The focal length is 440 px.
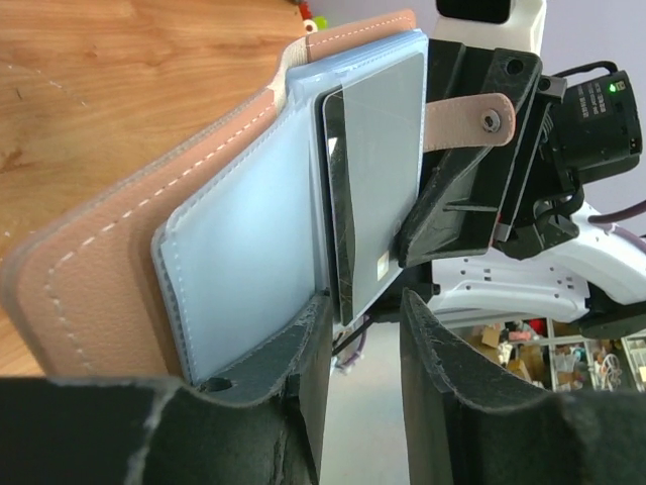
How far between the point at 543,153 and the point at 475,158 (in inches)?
5.30

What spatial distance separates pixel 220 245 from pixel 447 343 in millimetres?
54

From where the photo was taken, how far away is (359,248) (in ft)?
0.482

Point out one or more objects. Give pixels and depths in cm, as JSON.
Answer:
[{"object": "silver card", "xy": [380, 172], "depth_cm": 14.3}]

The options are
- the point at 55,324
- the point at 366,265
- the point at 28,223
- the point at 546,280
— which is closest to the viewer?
the point at 55,324

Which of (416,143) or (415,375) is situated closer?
(415,375)

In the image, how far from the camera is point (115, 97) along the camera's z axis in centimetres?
35.9

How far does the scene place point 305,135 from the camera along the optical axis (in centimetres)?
11.1

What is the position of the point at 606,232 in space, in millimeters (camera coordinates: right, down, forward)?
(267, -9, 384)

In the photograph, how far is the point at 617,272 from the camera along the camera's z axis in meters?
0.403

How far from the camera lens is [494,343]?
13.794 ft

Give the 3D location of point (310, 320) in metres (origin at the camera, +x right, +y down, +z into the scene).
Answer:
(-0.003, 0.020, 0.110)

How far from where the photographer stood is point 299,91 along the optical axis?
0.347 feet

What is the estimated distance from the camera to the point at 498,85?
19.6 cm

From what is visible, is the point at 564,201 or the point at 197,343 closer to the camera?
the point at 197,343

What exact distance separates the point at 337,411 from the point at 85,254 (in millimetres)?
522

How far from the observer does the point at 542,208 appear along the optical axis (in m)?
0.324

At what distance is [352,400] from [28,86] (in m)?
0.484
